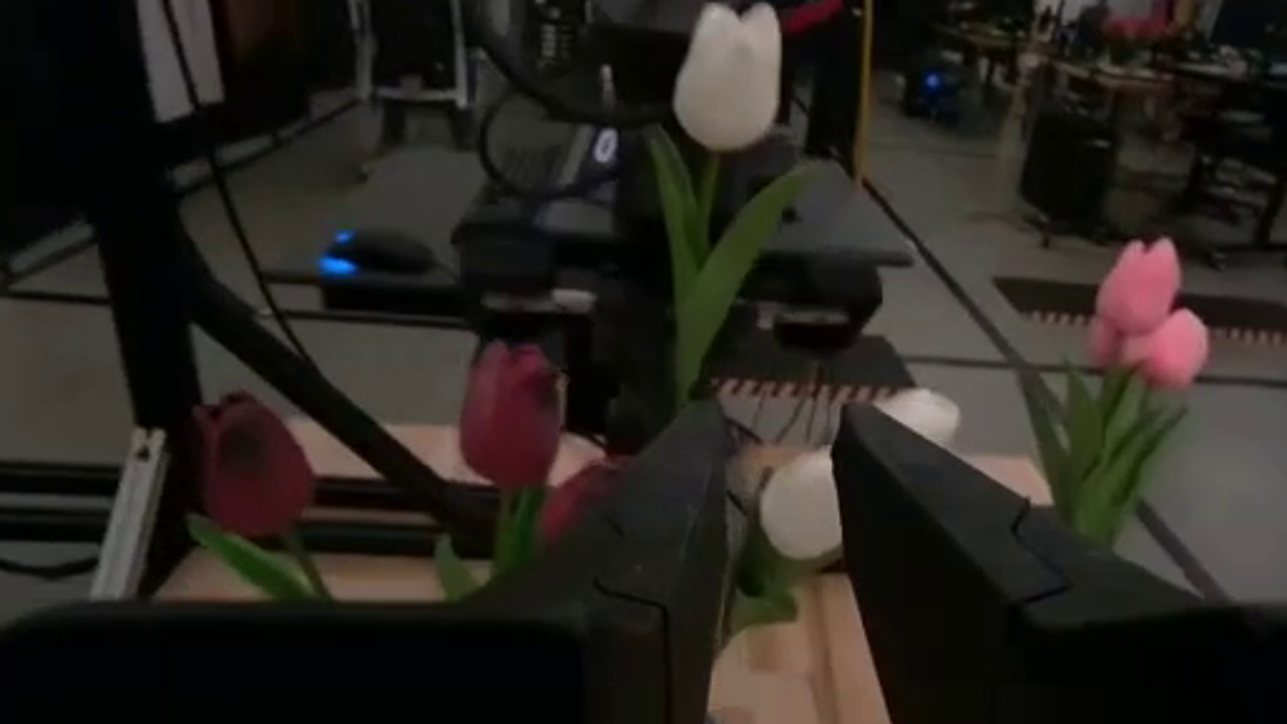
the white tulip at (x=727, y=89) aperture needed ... 1.5 inches
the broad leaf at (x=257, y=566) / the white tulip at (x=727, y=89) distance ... 9.5 inches
